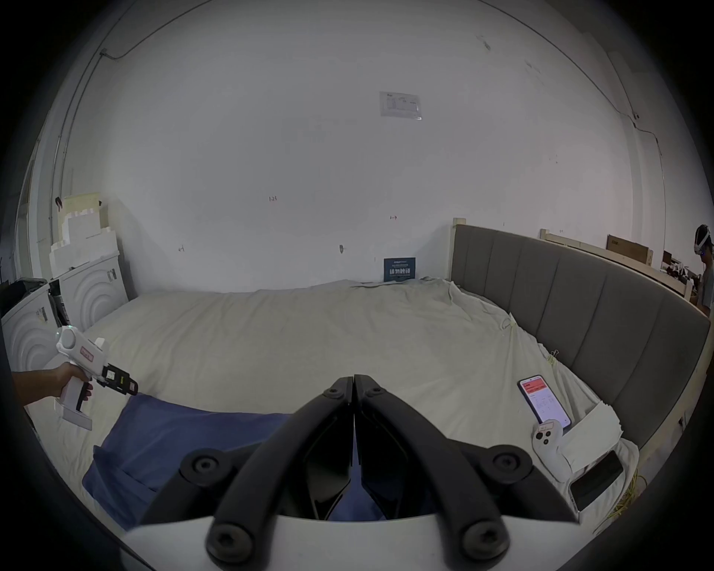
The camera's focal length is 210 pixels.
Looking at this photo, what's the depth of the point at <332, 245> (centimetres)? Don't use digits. One hundred five centimetres.
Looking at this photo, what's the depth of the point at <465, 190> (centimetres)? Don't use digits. One hundred centimetres.
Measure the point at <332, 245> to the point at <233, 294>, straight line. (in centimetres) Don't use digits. Fifty-seven centimetres.
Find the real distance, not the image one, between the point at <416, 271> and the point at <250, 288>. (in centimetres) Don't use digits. Ninety-three centimetres.
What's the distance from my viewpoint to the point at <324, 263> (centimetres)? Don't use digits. One hundred eight centimetres.
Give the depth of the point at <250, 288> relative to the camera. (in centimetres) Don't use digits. One hundred nine centimetres.
